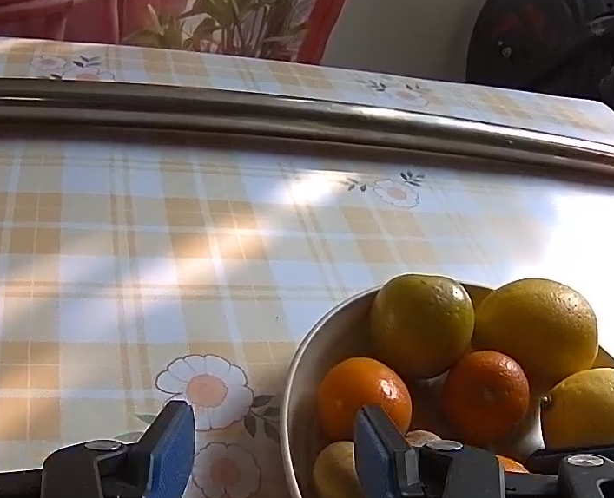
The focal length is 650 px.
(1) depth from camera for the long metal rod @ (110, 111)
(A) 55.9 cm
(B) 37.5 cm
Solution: (B)
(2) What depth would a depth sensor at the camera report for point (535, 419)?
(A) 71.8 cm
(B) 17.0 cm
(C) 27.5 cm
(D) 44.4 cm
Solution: (C)
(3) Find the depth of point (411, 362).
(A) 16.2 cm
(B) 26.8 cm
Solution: (B)
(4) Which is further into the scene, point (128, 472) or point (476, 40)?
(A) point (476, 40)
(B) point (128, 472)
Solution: (A)
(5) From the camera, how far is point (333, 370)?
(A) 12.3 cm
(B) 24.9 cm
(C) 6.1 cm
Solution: (B)
